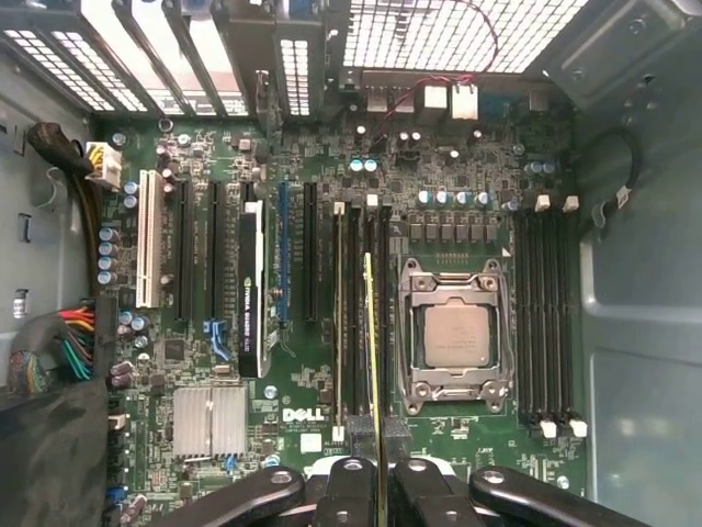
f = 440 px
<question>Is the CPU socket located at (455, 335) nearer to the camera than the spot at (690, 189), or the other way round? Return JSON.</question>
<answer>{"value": "spot at (690, 189)"}</answer>
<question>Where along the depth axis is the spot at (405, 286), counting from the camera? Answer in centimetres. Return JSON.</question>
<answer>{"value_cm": 29.0}</answer>
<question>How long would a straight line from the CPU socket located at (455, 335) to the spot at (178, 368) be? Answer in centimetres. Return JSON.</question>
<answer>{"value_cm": 18.1}</answer>
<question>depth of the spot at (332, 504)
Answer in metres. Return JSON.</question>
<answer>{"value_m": 0.095}</answer>
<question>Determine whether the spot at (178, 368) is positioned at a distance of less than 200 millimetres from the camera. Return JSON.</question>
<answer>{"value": false}</answer>
